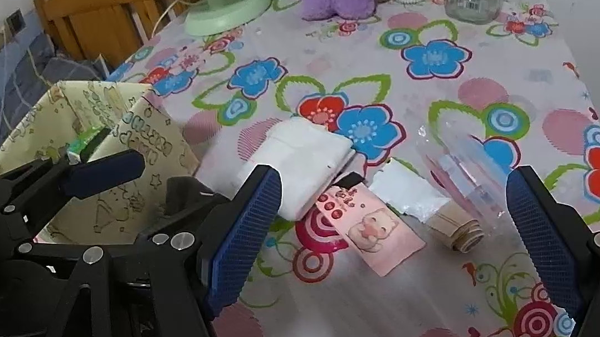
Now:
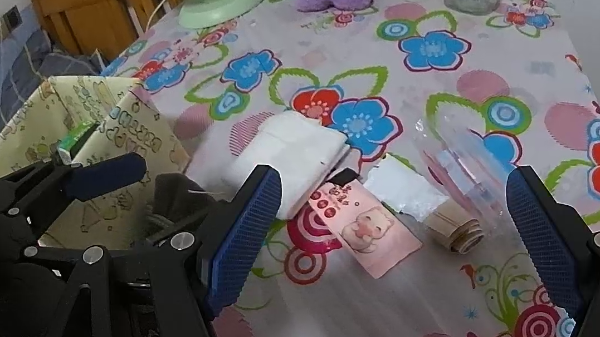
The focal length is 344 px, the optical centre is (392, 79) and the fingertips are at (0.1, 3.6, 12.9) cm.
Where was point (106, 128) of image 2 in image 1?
[119, 132]
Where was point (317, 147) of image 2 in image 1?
[324, 151]
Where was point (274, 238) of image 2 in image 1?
[283, 239]
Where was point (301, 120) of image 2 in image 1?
[307, 126]
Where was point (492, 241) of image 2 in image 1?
[492, 241]
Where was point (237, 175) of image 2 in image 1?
[242, 177]
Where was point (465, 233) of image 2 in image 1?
[466, 233]
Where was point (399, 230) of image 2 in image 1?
[403, 230]
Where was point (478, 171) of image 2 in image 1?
[478, 174]
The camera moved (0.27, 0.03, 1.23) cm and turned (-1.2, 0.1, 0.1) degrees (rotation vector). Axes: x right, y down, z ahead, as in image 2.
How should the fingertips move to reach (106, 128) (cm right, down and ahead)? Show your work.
Match in image 1: (119, 132)
Lens distortion: too large to triangulate
Estimated depth ≈ 17.8 cm
Right of the camera ≈ -20.2 cm
Down from the camera ≈ 3.4 cm
Offset = (right, down, depth) - fingertips = (-20.2, 3.4, 17.8) - (0.1, 3.6, 12.9) = (-20.3, -0.2, 4.9) cm
Between the fingers? no
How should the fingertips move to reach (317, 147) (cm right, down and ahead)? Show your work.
Match in image 1: (324, 151)
Lens distortion: small
Without the rotation = (324, 151) rotated by (1.2, -0.1, -0.1) degrees = (324, 144)
Shift in x = 324 - 317 = 7 px, too small to triangulate
Estimated depth ≈ 25.8 cm
Right of the camera ≈ -5.8 cm
Down from the camera ≈ 5.2 cm
Offset = (right, down, depth) - fingertips = (-5.8, 5.2, 25.8) - (0.1, 3.6, 12.9) = (-5.9, 1.6, 12.9) cm
Between the fingers? no
